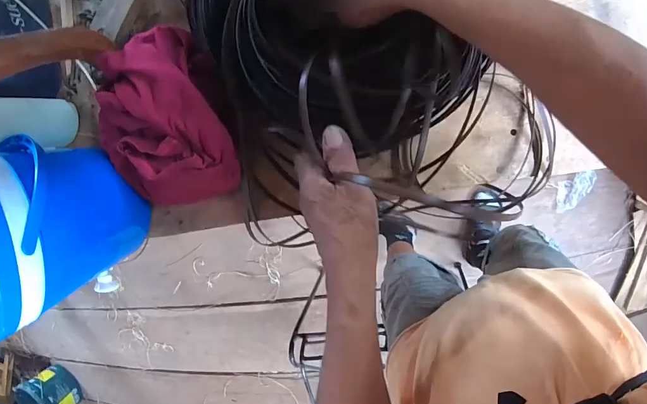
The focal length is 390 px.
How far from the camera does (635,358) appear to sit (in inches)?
9.67

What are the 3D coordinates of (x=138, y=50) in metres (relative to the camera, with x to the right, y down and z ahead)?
(-0.190, -0.154, 0.343)

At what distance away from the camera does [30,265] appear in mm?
253

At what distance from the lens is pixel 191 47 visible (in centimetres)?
36.2

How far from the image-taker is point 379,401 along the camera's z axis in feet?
1.042

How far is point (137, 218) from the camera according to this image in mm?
444

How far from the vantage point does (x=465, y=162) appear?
1.259ft

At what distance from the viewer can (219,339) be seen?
139.6 centimetres

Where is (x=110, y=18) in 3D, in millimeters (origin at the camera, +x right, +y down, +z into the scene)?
(-270, -228, 396)

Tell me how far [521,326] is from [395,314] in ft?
1.269

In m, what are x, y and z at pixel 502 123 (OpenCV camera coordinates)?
(0.185, -0.083, 0.369)

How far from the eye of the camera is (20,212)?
0.834ft

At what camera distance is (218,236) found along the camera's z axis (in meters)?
1.253

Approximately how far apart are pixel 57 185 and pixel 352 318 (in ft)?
0.953
